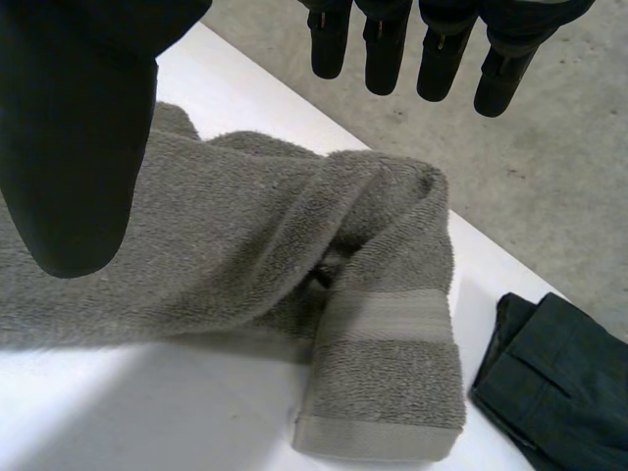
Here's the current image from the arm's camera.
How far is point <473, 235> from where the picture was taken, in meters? 0.621 m
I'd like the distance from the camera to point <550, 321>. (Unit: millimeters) 370 mm
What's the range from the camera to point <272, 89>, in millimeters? 656 mm
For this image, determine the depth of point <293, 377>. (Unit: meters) 0.243 m
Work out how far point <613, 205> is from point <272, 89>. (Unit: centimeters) 56.3 cm
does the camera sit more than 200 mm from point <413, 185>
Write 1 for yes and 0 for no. 1
